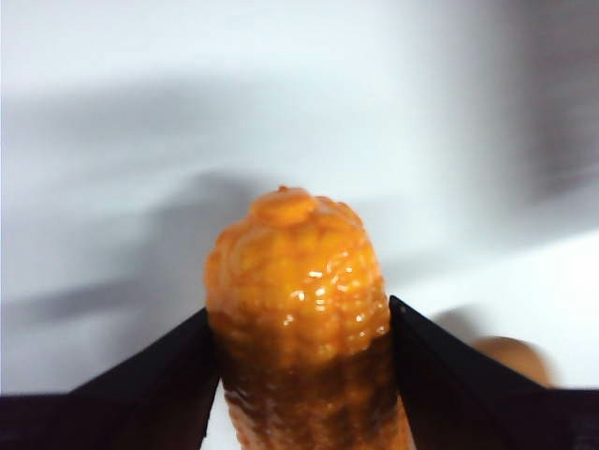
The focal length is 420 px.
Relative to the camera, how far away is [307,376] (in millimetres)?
97

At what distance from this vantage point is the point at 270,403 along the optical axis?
3.97 inches

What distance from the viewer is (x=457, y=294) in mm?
209

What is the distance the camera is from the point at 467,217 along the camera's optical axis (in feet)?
0.695

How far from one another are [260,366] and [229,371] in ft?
0.038

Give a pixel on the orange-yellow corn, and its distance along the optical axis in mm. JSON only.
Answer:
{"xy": [295, 282], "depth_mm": 93}

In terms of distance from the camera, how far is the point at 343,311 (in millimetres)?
97

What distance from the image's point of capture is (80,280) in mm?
173

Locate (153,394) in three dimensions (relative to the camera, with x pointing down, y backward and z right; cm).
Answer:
(3.2, -8.1, -2.9)

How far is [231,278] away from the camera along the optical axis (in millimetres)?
98

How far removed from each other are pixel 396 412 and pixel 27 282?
5.83 inches

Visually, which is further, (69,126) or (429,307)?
(429,307)

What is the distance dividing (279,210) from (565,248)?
7.38 inches

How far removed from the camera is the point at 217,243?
0.355 ft

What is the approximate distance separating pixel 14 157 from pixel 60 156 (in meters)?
0.017

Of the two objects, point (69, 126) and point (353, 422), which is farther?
point (69, 126)

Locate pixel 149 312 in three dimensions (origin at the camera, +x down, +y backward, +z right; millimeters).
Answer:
(36, -178, -66)

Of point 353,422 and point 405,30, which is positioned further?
point 405,30
